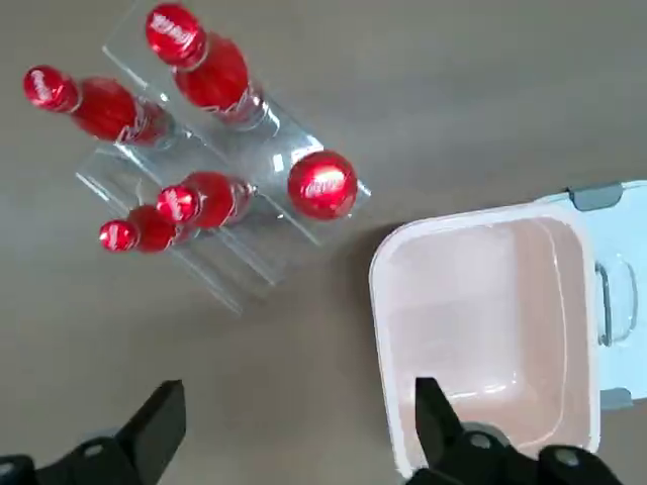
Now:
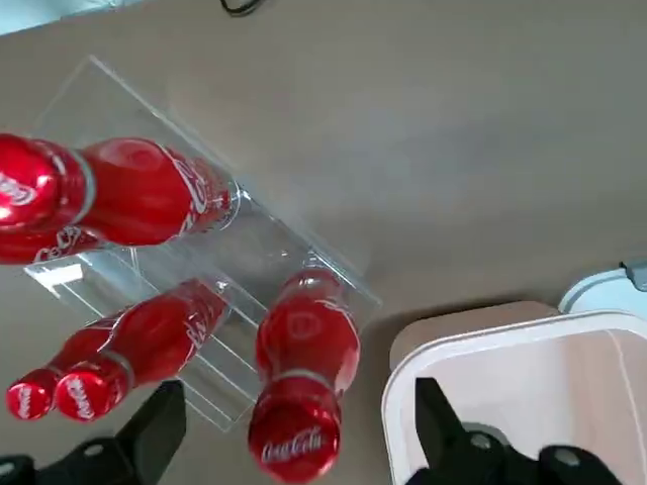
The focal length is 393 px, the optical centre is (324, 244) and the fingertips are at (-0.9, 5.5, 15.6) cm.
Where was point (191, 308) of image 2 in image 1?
[232, 184]
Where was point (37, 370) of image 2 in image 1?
[120, 220]
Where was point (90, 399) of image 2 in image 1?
[181, 206]
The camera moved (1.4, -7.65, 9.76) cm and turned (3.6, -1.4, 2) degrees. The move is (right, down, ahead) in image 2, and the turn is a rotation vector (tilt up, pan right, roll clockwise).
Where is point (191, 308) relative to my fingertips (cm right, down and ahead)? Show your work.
Match in image 1: (232, 184)
Lens distortion: small
Without the rotation = (232, 184) rotated by (-3.6, 1.4, -2) degrees = (241, 212)
Disparity in y = 212 - 308 = -96 px
Pixels from centre = 212 - 244 = -32 px
Depth = (focal length · move down - pixels from centre · move ahead) / disparity = (393 · (-7.65) - (-32) · 9.76) / (-96) = (-3006.45 - (-312.32)) / (-96) = -2694.13 / (-96) = 28.1 cm
Right of the camera = (x - centre x) · depth / focal length = (191 - 324) · 28.1 / 393 = -9.5 cm
Down from the camera = (y - centre y) · depth / focal length = (308 - 244) · 28.1 / 393 = 4.6 cm
From the fingertips = (right, down, depth) - fingertips = (-9.5, 4.6, 28.1) - (-0.9, 5.5, 15.6) = (-8.6, -0.9, 12.5) cm
Between the fingers? no
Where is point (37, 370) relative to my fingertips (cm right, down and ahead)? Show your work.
Match in image 1: (120, 220)
Lens distortion: small
Without the rotation = (120, 220) rotated by (-3.6, 1.4, -2) degrees = (132, 252)
Disparity in y = 252 - 370 = -118 px
Pixels from centre = 252 - 244 = 8 px
Depth = (focal length · move down - pixels from centre · move ahead) / disparity = (393 · (-7.65) - 8 · 9.76) / (-118) = (-3006.45 - 78.08) / (-118) = -3084.53 / (-118) = 26.1 cm
Right of the camera ≈ -19.3 cm
Down from the camera ≈ 8.5 cm
From the fingertips = (right, down, depth) - fingertips = (-19.3, 8.5, 26.1) - (-0.9, 5.5, 15.6) = (-18.4, 3.0, 10.5) cm
Between the fingers? no
